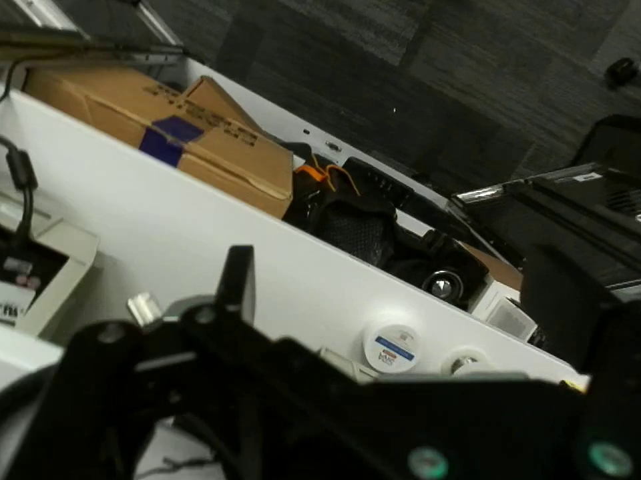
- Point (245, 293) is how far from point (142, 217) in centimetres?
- I'd say 48.7 cm.
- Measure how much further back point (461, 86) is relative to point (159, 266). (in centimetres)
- The gap is 124.7 cm.
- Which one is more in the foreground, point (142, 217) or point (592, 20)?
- Point (142, 217) is nearer the lens.
